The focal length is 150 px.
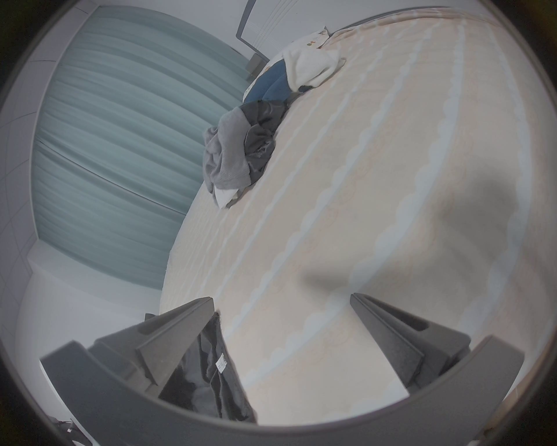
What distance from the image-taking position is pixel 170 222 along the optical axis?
1.559 metres

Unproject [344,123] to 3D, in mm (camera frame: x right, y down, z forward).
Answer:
(86, -130, 166)

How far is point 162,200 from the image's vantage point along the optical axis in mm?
1392

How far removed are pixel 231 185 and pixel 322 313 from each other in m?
0.257

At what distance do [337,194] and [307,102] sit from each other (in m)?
0.266

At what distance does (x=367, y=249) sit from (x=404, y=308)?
0.049m

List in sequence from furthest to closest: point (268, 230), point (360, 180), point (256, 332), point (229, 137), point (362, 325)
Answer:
point (229, 137)
point (268, 230)
point (256, 332)
point (360, 180)
point (362, 325)

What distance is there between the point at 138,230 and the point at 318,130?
7.029ft

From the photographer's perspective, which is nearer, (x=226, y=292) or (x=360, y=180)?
(x=360, y=180)

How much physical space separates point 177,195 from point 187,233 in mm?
927

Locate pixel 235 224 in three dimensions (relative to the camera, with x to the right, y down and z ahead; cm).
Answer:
(-8.4, 0.3, 29.3)

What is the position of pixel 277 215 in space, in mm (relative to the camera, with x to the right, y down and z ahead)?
(-1, -11, 201)

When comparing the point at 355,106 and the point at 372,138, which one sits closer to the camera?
the point at 372,138

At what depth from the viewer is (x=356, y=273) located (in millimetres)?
102

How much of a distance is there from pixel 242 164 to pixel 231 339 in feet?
0.966

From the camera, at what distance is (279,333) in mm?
129

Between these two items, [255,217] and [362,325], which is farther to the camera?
[255,217]

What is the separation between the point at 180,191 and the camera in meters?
1.428

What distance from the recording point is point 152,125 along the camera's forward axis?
0.971m

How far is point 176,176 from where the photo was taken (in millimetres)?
1333

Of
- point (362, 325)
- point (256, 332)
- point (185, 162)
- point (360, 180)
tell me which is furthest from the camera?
point (185, 162)

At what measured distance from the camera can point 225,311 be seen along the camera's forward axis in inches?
8.36

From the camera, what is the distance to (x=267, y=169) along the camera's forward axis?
28.0 cm
